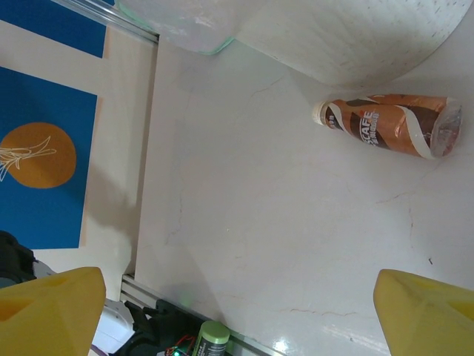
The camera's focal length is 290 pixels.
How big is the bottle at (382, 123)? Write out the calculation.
Real size: about 15.7 cm
Opposite edges: (314, 119), (459, 129)
Apparent size = sqrt((459 - 314)^2 + (129 - 119)^2) = 145 px
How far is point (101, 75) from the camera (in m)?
0.809
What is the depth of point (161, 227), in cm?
70.4
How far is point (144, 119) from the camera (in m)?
0.893
